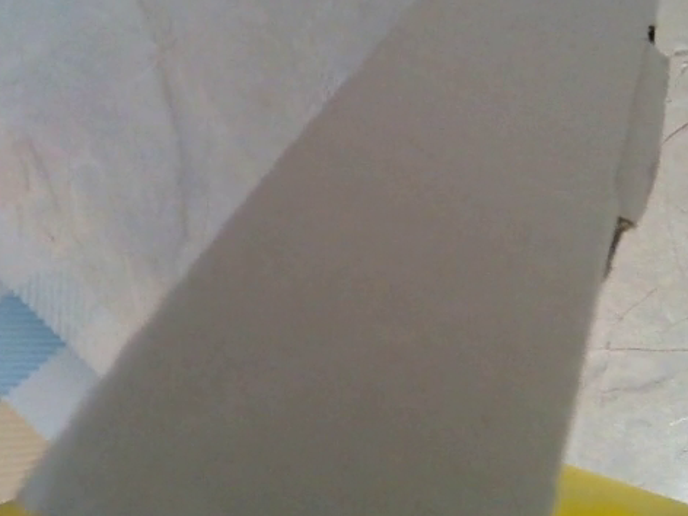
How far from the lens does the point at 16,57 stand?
271 millimetres

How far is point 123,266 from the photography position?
0.36 m

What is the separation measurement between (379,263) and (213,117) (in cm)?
16.9

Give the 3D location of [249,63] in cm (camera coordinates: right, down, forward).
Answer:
(-3.1, -6.4, 18.6)

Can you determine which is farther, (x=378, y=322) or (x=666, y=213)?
(x=666, y=213)

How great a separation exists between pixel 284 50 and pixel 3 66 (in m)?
0.19

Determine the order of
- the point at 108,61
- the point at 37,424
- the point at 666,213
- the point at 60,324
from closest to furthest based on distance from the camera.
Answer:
the point at 666,213 → the point at 108,61 → the point at 60,324 → the point at 37,424

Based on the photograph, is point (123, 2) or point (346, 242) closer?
point (346, 242)

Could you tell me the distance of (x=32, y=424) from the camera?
1.949ft

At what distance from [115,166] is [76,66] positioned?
0.175 feet

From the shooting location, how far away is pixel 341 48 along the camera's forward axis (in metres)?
0.16

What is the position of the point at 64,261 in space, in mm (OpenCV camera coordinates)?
(-209, 3, 420)

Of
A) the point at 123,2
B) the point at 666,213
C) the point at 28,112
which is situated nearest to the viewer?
the point at 666,213

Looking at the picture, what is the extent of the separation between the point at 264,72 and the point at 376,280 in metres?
0.14

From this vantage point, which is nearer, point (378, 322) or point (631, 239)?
point (378, 322)

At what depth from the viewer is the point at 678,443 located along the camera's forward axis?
0.19 m

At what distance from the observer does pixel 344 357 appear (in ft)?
0.19

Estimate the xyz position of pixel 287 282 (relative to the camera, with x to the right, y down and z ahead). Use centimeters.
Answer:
(-0.6, 0.3, 6.1)

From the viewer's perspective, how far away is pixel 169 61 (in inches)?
8.21

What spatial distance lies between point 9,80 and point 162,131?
0.382 ft

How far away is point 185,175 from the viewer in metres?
0.25

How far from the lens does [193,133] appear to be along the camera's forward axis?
0.751 ft
